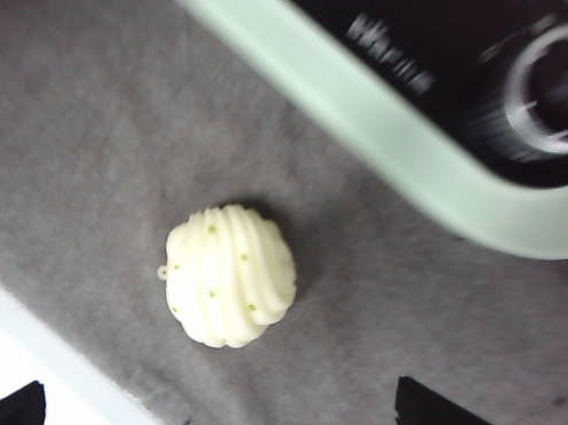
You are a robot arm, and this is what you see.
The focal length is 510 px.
How far are the fingers' ends from the bun located at x=231, y=275? No need to be exact. Tell me briefly. -> The straight-line distance between the gripper tips and the bun located at x=231, y=275 is 79 mm.
